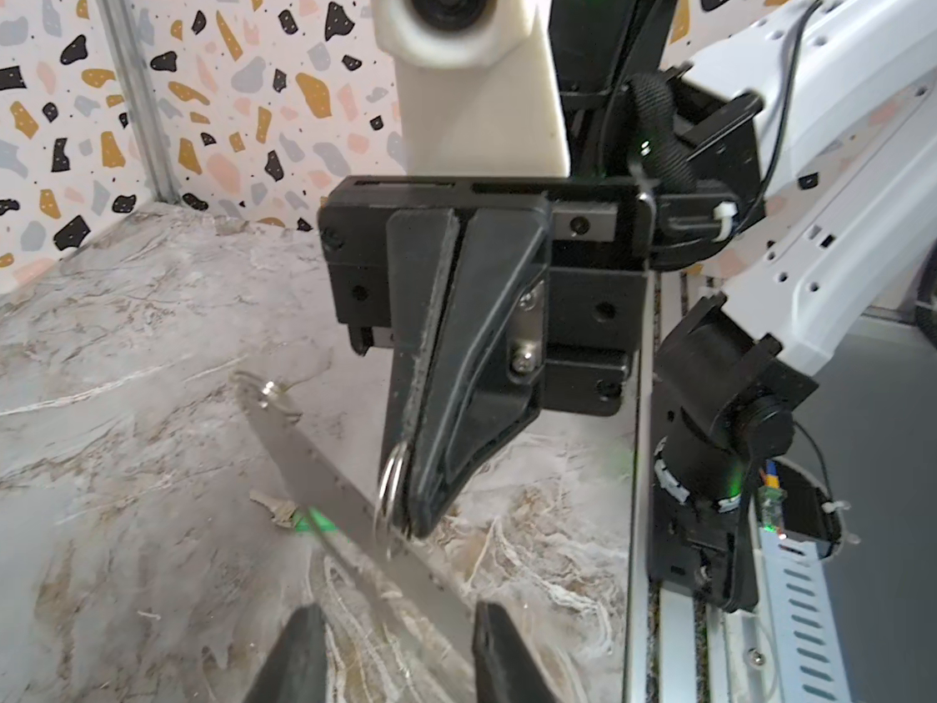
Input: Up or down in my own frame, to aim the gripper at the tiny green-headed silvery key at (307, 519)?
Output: Down.
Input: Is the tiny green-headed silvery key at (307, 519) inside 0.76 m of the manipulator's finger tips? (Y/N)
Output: Y.
